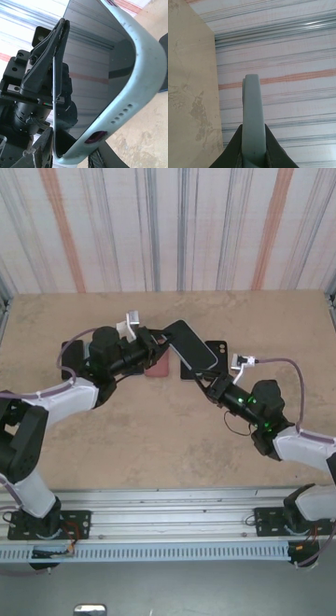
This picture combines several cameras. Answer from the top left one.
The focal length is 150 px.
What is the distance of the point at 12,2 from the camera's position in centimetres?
73.4

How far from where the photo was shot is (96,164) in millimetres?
70

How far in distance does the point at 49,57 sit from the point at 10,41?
0.706 metres

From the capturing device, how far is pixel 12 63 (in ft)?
0.628

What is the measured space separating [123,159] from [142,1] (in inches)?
20.70

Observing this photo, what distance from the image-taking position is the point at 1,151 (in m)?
0.240

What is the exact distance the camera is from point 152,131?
333 millimetres

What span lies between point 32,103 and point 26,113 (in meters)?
0.034

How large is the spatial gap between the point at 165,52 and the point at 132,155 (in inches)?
9.79

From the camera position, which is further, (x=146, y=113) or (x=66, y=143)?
(x=146, y=113)

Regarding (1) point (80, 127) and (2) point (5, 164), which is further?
(2) point (5, 164)

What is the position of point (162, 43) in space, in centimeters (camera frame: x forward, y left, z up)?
(39.0, -19.1, 9.9)

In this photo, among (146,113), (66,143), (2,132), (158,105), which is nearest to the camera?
(66,143)

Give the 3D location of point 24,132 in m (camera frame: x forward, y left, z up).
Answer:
(0.238, 0.095, -0.077)

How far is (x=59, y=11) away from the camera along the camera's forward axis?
0.723m

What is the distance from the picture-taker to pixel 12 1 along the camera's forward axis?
0.730 meters

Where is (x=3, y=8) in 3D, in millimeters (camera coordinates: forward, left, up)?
(749, 414, 387)

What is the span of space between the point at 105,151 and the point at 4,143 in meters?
0.228

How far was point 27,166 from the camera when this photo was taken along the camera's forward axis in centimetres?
6.1

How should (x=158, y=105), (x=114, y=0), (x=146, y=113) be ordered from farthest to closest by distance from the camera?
1. (x=114, y=0)
2. (x=146, y=113)
3. (x=158, y=105)

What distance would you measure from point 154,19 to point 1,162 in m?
0.534

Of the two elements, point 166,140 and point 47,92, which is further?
point 166,140

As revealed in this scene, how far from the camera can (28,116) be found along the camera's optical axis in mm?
215
